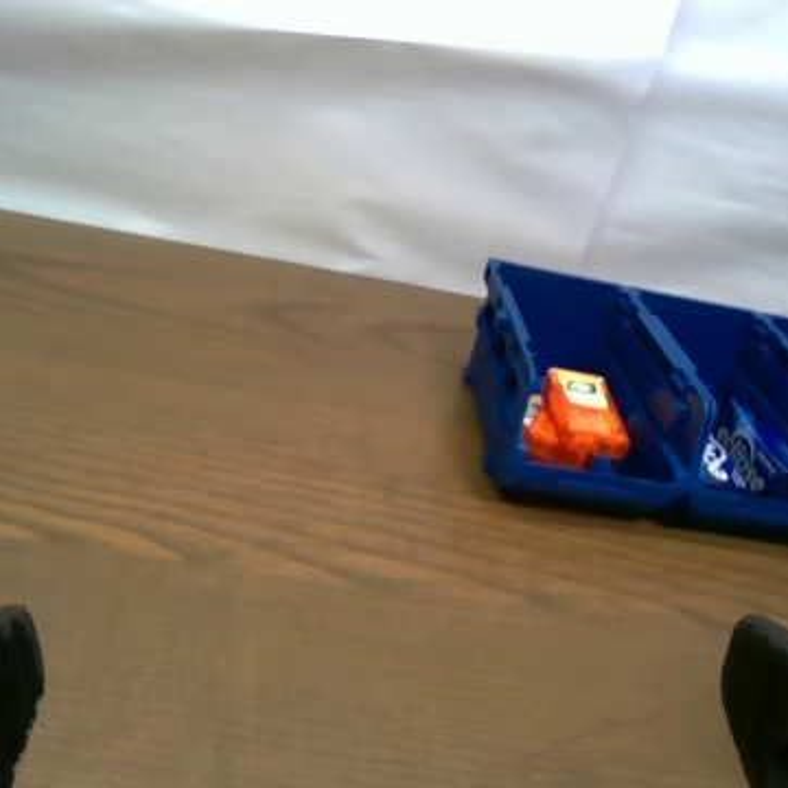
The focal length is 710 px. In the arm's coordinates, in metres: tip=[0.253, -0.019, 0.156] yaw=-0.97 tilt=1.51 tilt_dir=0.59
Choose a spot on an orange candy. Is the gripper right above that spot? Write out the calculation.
Orange candy: pixel (581, 414)
Spot straight below the gripper: below the image
Offset right in the image ~ 0.129 m
Offset up in the image ~ 0.286 m
Image right, in the arm's axes = (cos(yaw), sin(yaw)) = (cos(-0.97), sin(-0.97)) = (0.565, -0.825)
Image up, in the arm's axes = (-sin(yaw), cos(yaw)) = (0.825, 0.565)
Move = offset right * image right + offset up * image up = 0.129 * (0.565, -0.825) + 0.286 * (0.825, 0.565) = (0.309, 0.055) m
Goal = tip + move = (0.253, -0.019) + (0.309, 0.055) = (0.562, 0.036) m
Distance to move = sqrt(0.309**2 + 0.055**2) = 0.314 m
Lined up (within 0.02 m)? 0.314 >= 0.02, so no
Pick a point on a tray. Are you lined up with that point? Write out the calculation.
Tray: pixel (600, 484)
Spot straight below the gripper: below the image
Offset right in the image ~ 0.139 m
Offset up in the image ~ 0.248 m
Image right, in the arm's axes = (cos(yaw), sin(yaw)) = (cos(-0.97), sin(-0.97)) = (0.565, -0.825)
Image up, in the arm's axes = (-sin(yaw), cos(yaw)) = (0.825, 0.565)
Move = offset right * image right + offset up * image up = 0.139 * (0.565, -0.825) + 0.248 * (0.825, 0.565) = (0.283, 0.025) m
Goal = tip + move = (0.253, -0.019) + (0.283, 0.025) = (0.536, 0.006) m
Distance to move = sqrt(0.283**2 + 0.025**2) = 0.284 m
Lined up (within 0.02 m)? 0.284 >= 0.02, so no
